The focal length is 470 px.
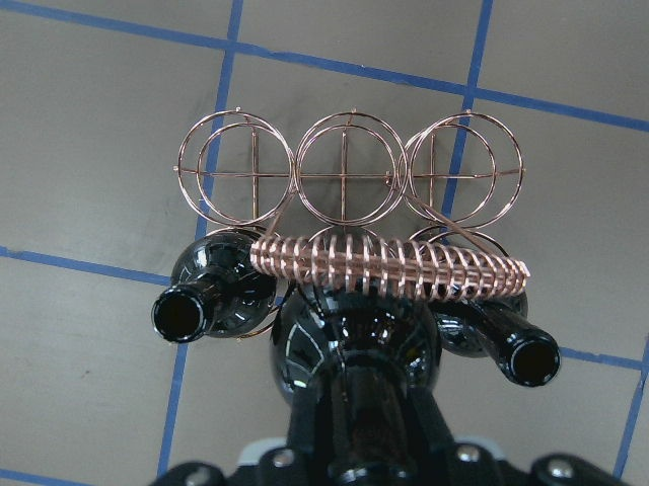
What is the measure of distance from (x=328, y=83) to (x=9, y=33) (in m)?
0.312

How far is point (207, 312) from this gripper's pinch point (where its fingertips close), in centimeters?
9.6

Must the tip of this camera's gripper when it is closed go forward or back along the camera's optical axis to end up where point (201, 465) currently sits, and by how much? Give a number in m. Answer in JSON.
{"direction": "back", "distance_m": 0.052}

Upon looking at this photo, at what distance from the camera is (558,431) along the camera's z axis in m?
0.494

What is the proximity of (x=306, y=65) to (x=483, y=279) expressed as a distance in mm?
359

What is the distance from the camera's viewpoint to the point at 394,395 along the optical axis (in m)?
0.143

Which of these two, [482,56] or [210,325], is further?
[482,56]

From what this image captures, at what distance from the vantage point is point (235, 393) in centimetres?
48.8

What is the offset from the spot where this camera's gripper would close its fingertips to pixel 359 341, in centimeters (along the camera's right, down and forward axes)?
(0.0, -2.4, 0.8)

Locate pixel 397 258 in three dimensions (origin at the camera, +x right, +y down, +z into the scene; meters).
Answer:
(0.022, 0.006, 0.154)

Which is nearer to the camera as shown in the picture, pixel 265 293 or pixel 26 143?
pixel 265 293

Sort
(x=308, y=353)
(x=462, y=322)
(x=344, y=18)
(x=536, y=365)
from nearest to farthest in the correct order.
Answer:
1. (x=308, y=353)
2. (x=536, y=365)
3. (x=462, y=322)
4. (x=344, y=18)

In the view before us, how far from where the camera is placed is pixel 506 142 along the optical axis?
0.463 meters

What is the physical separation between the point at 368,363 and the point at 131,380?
0.409 m

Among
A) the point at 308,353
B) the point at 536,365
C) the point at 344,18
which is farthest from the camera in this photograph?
the point at 344,18

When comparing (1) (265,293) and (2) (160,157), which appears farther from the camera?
(2) (160,157)

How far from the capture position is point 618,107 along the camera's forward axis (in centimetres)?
45.9

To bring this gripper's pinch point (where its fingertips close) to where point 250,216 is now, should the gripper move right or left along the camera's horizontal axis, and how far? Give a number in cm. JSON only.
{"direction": "left", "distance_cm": 9.0}

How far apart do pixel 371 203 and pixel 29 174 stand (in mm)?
341

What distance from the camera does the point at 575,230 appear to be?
1.548 ft

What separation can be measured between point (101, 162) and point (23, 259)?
129 millimetres

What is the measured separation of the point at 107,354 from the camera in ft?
1.586

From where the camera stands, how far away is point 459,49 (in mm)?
453

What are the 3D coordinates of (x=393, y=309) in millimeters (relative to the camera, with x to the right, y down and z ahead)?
(24, 27, 181)

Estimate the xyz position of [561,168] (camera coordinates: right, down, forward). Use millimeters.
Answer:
(229, -71, 465)

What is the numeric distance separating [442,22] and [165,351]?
429 mm

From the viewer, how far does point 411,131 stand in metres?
0.461
